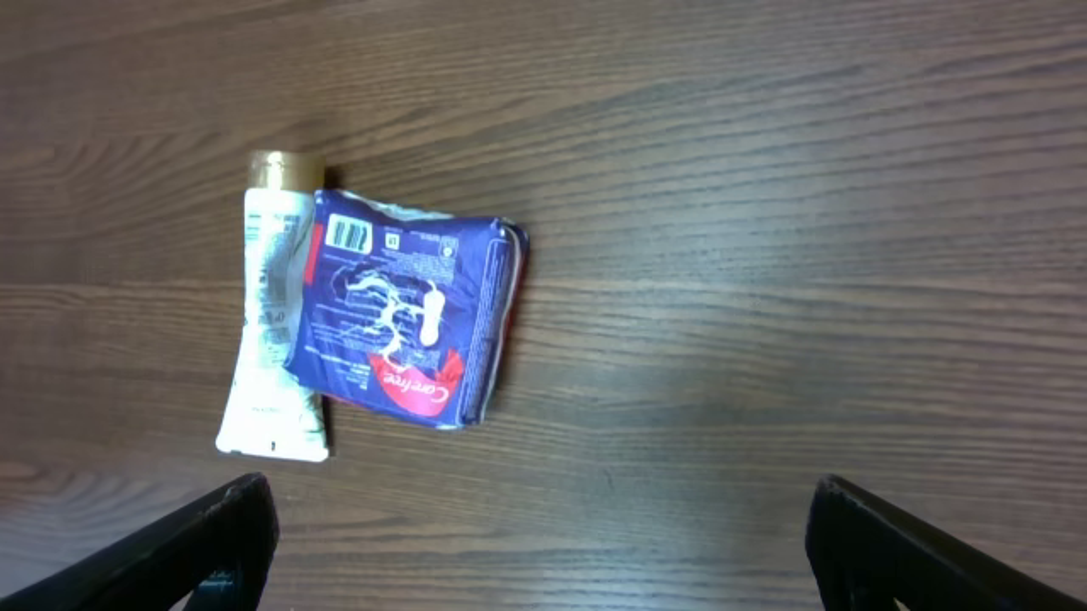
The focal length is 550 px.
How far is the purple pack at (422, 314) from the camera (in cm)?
34.4
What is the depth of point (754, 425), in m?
0.318
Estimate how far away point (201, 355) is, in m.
0.435
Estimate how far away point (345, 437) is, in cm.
39.6
